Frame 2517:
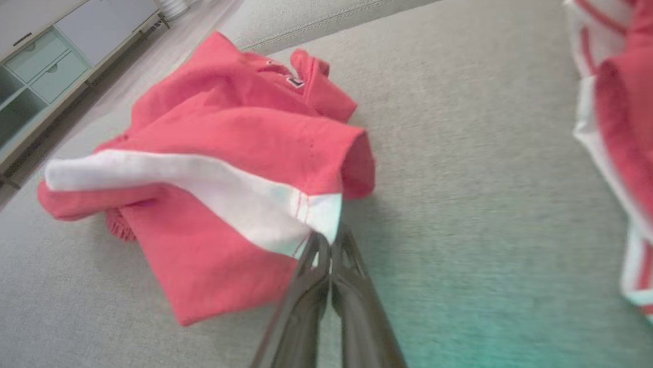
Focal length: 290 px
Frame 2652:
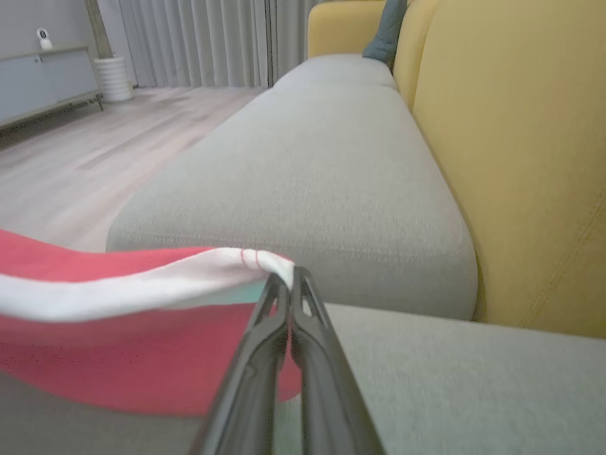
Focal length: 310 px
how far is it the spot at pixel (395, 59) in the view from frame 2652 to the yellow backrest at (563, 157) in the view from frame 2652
About 71.4in
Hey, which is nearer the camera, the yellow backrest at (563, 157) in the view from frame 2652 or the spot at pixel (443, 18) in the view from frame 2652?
The yellow backrest at (563, 157) in the view from frame 2652
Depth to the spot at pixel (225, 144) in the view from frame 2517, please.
About 4.4in
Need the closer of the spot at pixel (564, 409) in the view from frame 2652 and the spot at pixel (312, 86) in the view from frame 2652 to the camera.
The spot at pixel (564, 409) in the view from frame 2652
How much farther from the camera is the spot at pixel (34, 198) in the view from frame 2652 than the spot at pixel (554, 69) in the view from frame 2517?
44.9in
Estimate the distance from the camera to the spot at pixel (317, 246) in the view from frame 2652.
About 16.1in
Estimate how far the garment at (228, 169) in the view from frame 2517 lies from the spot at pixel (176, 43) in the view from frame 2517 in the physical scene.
About 106.8in
